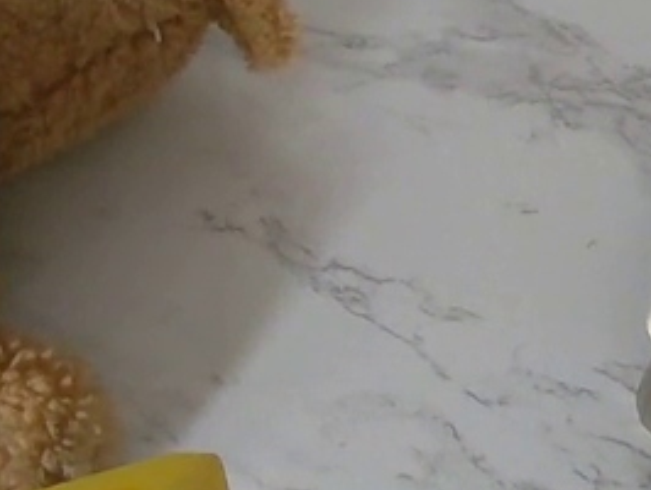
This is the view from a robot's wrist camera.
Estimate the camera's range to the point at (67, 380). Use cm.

25.6 cm.

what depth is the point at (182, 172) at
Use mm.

Somewhere near 343 mm.

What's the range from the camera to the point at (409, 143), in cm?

It's about 35.4 cm away.

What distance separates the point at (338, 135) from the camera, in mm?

Its depth is about 356 mm.

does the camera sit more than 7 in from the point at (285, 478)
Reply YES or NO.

YES

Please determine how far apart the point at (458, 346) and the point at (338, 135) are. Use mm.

It's about 98 mm.

